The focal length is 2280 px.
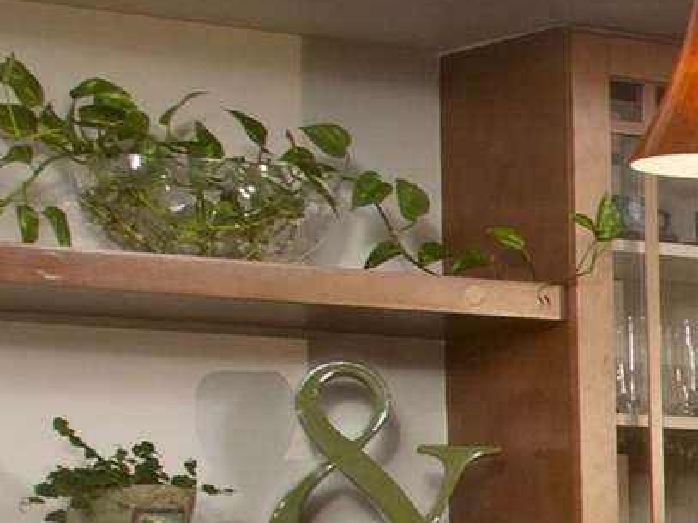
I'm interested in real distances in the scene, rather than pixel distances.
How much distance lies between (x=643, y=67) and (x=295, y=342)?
0.61 meters

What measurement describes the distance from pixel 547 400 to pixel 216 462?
0.45m

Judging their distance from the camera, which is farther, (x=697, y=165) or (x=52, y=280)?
(x=52, y=280)

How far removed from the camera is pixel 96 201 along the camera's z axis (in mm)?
2812

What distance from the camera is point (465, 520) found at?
3.22 m

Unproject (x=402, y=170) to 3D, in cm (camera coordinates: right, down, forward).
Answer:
(8, -13, 326)

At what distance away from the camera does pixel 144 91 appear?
10.0 feet

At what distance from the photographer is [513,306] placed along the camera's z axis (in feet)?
9.79

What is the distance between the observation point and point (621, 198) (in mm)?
3084

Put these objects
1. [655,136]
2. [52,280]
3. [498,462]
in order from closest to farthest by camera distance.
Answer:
1. [655,136]
2. [52,280]
3. [498,462]

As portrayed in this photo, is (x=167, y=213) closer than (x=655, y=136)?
No

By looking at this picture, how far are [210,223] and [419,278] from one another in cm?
29

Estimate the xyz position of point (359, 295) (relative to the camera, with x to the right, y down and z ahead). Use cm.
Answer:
(1, 4, 287)

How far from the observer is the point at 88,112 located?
293 centimetres

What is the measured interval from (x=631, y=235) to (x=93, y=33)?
77 cm

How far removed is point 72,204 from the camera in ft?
9.77

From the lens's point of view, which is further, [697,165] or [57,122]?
[57,122]

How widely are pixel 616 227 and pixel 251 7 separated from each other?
0.56 metres

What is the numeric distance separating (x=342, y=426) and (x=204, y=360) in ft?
0.77

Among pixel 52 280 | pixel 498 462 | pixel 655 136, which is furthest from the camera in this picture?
pixel 498 462

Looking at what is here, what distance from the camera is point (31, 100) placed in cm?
291

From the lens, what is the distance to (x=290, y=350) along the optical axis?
3148 mm

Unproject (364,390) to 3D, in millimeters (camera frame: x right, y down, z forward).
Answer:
(22, 181, 3215)
